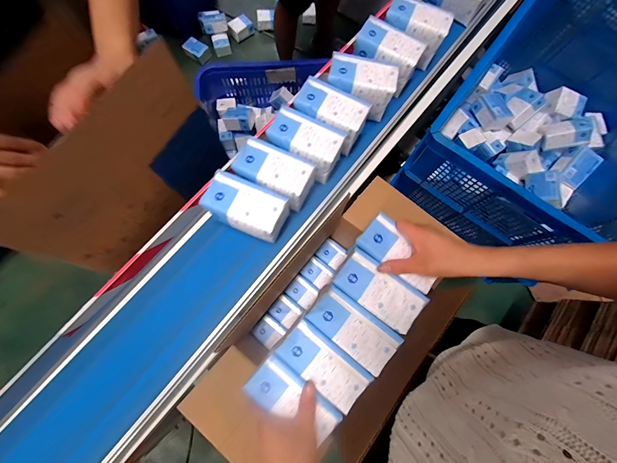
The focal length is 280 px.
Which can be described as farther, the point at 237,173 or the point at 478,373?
the point at 237,173

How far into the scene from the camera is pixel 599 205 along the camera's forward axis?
841 mm

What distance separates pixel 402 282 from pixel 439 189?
471 millimetres

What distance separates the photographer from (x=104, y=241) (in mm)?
433

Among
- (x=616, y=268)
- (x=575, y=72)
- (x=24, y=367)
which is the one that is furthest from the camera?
(x=575, y=72)

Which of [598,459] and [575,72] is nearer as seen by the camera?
[598,459]

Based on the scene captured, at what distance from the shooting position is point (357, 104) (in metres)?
0.462

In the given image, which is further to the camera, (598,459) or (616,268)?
(616,268)

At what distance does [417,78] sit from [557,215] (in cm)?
39.3

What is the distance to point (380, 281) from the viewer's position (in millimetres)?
374

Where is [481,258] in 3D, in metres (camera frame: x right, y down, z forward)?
(0.220, 0.035, 0.349)

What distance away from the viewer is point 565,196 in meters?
0.918

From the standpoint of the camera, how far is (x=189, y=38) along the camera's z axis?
1412mm

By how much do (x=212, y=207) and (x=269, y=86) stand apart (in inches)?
39.41

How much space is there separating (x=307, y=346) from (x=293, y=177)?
0.807ft

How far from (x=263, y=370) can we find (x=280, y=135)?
34.6 centimetres

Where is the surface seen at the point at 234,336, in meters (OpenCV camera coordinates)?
(-0.140, 0.197, 0.517)

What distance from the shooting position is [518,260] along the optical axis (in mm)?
336

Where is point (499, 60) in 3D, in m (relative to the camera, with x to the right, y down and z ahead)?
(0.743, -0.662, 1.071)

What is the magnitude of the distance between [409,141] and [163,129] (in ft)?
3.889

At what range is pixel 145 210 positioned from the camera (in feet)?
1.544

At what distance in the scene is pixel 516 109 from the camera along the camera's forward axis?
0.958 m

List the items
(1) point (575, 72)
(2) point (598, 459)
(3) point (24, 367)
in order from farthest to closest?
(1) point (575, 72)
(3) point (24, 367)
(2) point (598, 459)
